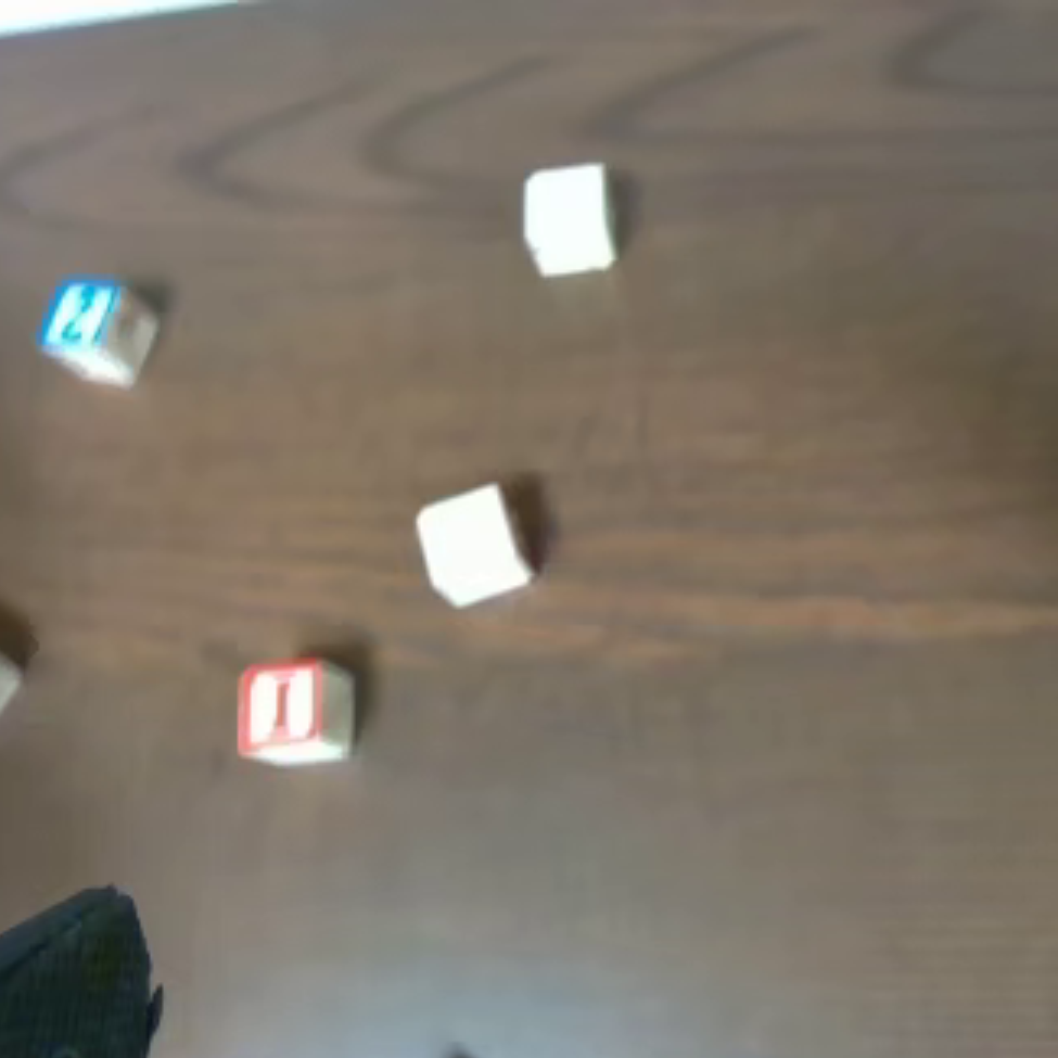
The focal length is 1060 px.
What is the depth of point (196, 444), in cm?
45.2
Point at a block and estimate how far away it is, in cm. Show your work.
Pixel: (571, 242)
Edge pixels: (569, 167), (569, 271)
Apparent size = 271 − 167 = 104 px
True size ≈ 4.1 cm
Depth = focal length × true size ÷ apparent size = 1060 × 4.1 ÷ 104 = 41.8 cm
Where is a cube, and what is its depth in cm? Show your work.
Pixel: (102, 327)
Edge pixels: (77, 373), (120, 285)
Apparent size = √((120 − 77)² + (373 − 285)²) = 98 px
True size ≈ 4.3 cm
Depth = focal length × true size ÷ apparent size = 1060 × 4.3 ÷ 98 = 46.5 cm
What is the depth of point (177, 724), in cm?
41.4
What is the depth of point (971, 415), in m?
0.40
